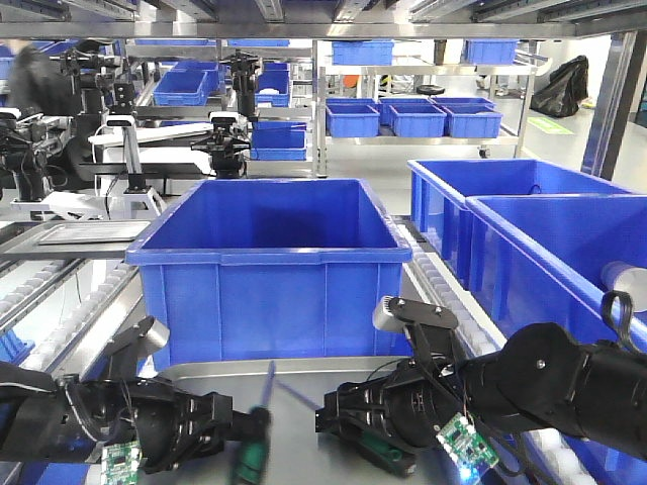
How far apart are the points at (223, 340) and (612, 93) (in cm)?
94.8
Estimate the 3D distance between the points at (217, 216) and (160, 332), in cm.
63.3
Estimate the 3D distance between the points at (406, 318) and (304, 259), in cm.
20.6
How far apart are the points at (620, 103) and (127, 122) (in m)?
1.27
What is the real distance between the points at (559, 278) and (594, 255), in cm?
38.5
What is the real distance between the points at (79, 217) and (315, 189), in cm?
94.4
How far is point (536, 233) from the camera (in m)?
0.86
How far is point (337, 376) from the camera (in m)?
0.64
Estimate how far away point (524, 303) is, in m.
0.66
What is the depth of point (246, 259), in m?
0.60
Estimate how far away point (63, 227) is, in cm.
130.6
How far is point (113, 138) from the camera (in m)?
1.78
